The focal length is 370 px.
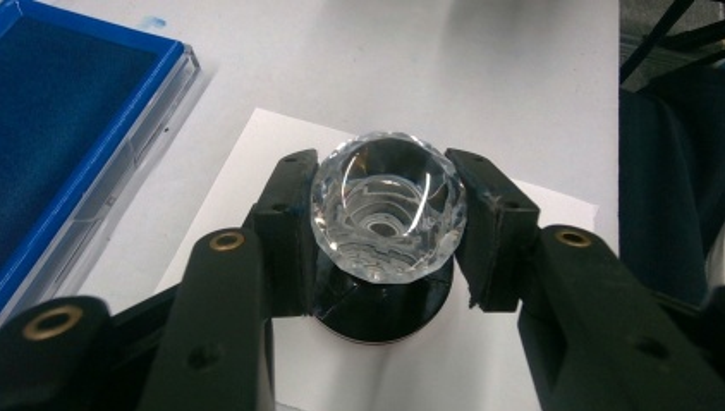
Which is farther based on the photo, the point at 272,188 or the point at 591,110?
the point at 591,110

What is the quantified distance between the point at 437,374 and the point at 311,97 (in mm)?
124

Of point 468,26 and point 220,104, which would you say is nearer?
point 220,104

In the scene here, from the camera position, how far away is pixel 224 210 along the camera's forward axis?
0.477 ft

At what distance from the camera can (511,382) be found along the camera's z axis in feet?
0.408

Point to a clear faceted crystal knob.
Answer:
(389, 207)

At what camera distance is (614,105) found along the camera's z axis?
0.568 feet

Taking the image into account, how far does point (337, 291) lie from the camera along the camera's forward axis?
0.105 m

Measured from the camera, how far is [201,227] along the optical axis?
0.466 ft

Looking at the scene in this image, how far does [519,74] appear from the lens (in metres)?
0.179

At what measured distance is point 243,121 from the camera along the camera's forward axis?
0.162 metres

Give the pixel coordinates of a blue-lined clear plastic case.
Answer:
(59,129)

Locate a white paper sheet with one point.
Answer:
(564, 210)

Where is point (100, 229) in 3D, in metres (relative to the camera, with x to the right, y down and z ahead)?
(-0.099, 0.009, 0.140)

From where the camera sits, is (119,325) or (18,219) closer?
(119,325)

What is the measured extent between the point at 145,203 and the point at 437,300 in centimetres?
11.7

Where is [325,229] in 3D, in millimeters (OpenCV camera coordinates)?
(-9, 6, 86)

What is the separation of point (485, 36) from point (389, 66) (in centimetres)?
5.4

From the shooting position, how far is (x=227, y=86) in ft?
0.557

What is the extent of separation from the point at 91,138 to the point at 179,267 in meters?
0.059
